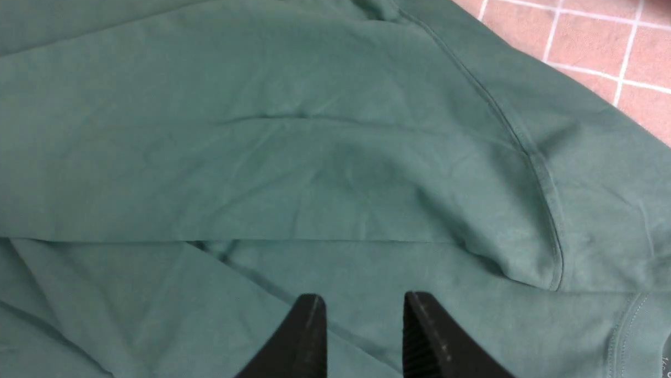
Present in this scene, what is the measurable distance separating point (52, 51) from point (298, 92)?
0.668 feet

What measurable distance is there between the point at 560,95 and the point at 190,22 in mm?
263

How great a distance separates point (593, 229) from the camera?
0.295m

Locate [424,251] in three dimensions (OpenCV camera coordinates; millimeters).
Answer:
(55, 39, 309)

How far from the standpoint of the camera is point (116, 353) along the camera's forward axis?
0.330 meters

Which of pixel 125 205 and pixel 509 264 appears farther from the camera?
pixel 125 205

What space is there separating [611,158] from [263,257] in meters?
0.225

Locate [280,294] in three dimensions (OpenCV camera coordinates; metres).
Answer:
(-0.035, 0.067, 0.318)

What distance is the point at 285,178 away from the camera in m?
0.334

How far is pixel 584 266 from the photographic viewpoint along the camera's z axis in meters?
0.291

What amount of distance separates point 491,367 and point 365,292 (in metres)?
0.232

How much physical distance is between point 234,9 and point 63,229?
0.200m

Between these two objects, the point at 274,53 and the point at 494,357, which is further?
the point at 274,53

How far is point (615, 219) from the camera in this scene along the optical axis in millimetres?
294

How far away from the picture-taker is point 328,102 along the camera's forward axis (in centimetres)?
34.2

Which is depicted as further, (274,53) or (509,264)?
(274,53)

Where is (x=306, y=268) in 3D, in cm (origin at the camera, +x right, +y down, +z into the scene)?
(-1.9, 5.1, 31.9)

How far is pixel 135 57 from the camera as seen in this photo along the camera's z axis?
0.379 meters

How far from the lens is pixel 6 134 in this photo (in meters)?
0.387

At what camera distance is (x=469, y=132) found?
32.2 centimetres

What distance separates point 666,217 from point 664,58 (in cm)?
10.1
